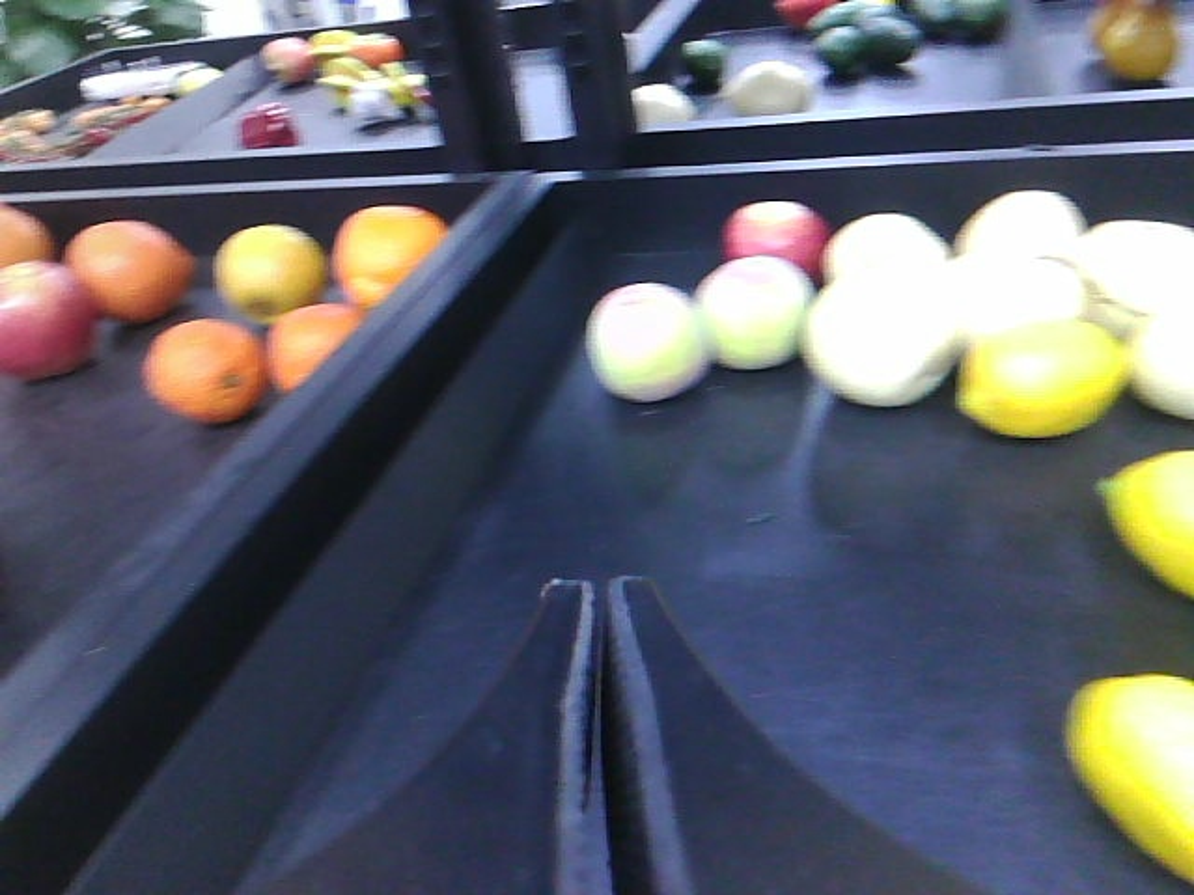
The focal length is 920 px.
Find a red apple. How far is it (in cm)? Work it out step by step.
Pixel: (775, 234)
Edge pixels: (727, 223), (825, 245)
Size in pixels = √((825 - 727)² + (245 - 223)²) = 100 px
Physical size ≈ 7.4 cm
Depth = focal length × physical size / size in pixels = 920 × 7.4 / 100 = 68.1 cm
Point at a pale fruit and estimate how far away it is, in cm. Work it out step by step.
Pixel: (756, 316)
Edge pixels: (747, 257), (769, 367)
Size in pixels = √((769 - 747)² + (367 - 257)²) = 112 px
Physical size ≈ 7.8 cm
Depth = focal length × physical size / size in pixels = 920 × 7.8 / 112 = 64.1 cm
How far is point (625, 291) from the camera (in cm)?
61.9
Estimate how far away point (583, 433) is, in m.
0.601
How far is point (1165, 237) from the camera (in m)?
0.570
